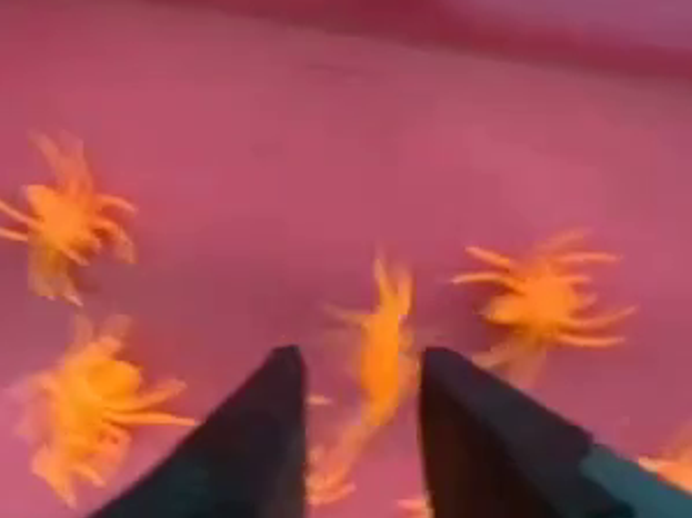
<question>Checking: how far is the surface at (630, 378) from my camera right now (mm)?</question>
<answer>roughly 155mm</answer>
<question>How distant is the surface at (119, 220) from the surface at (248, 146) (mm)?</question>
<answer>roughly 32mm</answer>
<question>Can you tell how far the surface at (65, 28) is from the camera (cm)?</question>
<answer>roughly 15.6cm</answer>
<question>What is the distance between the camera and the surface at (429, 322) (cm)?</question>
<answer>roughly 15.5cm</answer>
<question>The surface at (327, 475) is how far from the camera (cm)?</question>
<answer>roughly 15.5cm</answer>
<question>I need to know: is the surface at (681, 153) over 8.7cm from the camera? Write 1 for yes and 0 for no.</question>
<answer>1</answer>
